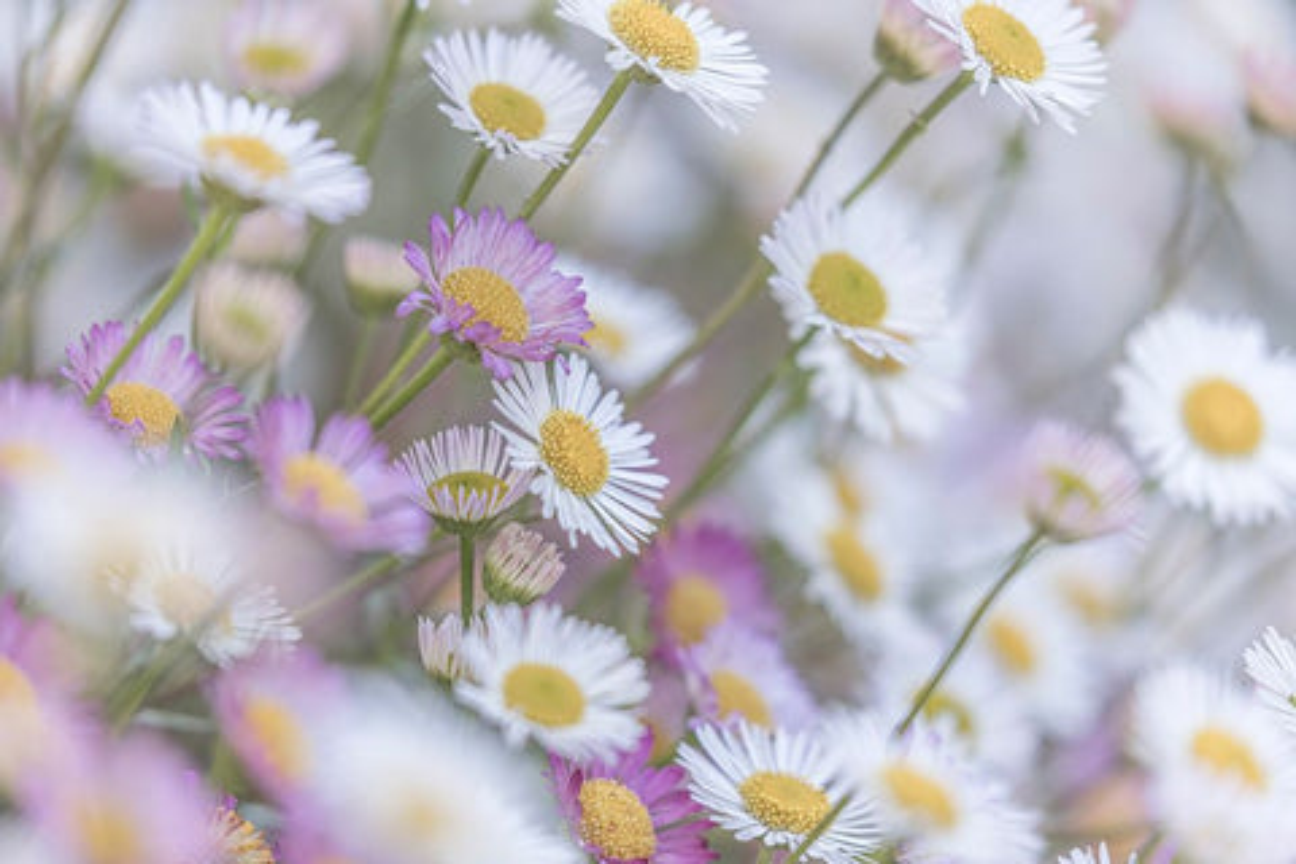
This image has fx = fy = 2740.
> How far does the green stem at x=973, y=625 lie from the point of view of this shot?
Maybe 10.3 inches.
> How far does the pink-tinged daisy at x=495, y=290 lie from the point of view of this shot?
Maybe 10.2 inches.
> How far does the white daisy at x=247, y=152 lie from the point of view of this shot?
Maybe 10.1 inches.
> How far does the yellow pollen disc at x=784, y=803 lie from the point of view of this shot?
Maybe 10.3 inches.
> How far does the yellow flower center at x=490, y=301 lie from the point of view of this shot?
Maybe 10.2 inches.
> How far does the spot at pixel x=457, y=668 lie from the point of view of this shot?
Maybe 9.8 inches.
